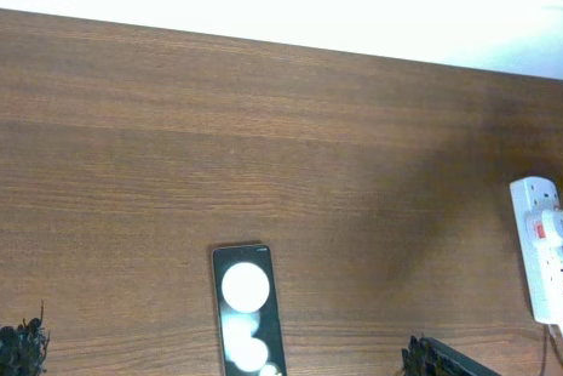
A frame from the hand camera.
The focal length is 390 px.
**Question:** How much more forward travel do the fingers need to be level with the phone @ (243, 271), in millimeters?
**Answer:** 316 millimeters

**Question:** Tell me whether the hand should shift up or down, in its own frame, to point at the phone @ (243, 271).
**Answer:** Down

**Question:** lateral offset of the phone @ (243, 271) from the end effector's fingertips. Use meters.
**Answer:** Right: 0.014 meters

